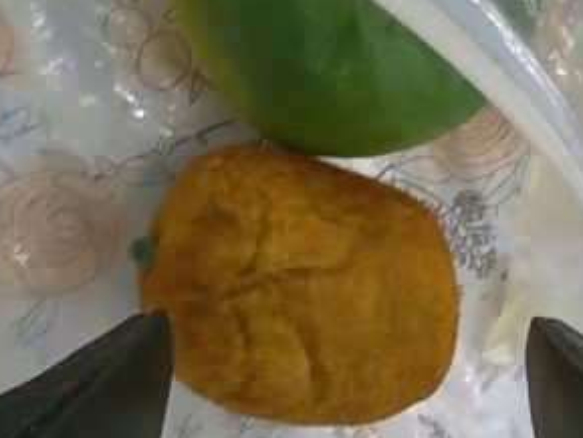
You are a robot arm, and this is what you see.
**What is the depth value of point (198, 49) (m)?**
roughly 0.167 m

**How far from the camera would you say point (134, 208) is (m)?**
roughly 0.188 m

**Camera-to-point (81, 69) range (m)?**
roughly 0.183 m

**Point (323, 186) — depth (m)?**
roughly 0.169 m

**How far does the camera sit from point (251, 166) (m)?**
roughly 0.169 m

